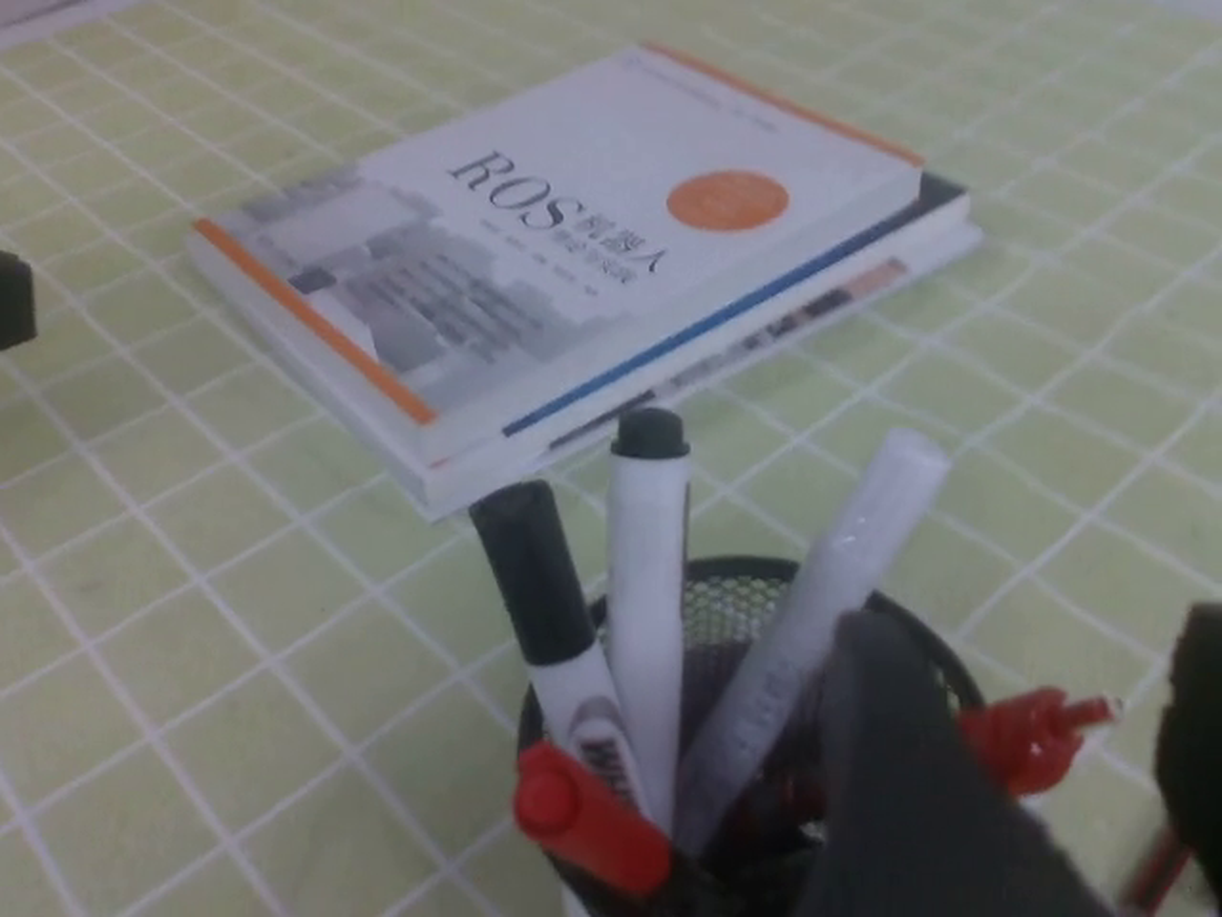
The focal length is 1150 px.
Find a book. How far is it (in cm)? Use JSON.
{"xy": [478, 276], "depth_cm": 46.5}
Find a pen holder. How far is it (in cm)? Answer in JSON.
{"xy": [760, 858], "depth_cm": 24.5}
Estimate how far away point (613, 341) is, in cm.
43.5
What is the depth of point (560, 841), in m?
0.177
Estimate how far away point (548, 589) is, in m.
0.209
